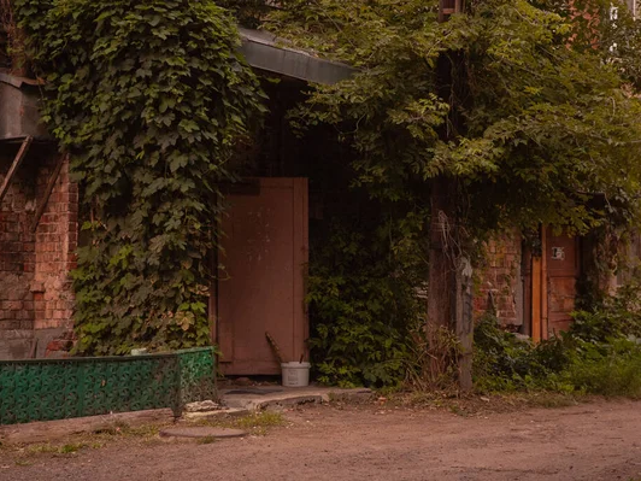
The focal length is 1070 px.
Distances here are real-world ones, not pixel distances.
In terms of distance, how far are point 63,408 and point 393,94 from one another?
4594 millimetres

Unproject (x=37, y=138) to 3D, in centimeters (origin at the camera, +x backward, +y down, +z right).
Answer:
(-1100, -106, -292)

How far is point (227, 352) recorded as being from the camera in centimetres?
1195

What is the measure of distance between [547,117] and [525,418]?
295 cm

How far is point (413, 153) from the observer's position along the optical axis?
36.8ft

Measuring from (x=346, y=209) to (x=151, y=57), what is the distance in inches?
137

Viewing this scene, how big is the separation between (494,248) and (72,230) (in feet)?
23.3

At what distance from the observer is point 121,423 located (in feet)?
29.3

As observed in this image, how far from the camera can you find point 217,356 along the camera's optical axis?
38.3 feet

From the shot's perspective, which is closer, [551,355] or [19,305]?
[19,305]

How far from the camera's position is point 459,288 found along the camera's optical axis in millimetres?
11338

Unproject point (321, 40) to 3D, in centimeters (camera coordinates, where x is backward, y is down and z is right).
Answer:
(-1118, -210, 1)

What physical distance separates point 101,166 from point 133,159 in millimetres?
335

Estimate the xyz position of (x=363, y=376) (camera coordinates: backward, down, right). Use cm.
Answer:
(-1198, 153, 48)

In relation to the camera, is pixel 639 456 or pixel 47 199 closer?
pixel 639 456

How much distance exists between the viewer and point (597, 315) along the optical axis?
644 inches

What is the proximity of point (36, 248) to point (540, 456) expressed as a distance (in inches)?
233

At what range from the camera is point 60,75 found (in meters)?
11.1

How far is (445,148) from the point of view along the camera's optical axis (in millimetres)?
10624

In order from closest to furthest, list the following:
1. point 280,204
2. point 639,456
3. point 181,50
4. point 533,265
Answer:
point 639,456 → point 181,50 → point 280,204 → point 533,265

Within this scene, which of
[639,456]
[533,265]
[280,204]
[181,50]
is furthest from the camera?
[533,265]

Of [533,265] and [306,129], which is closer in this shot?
[306,129]

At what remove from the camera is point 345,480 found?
7.02m
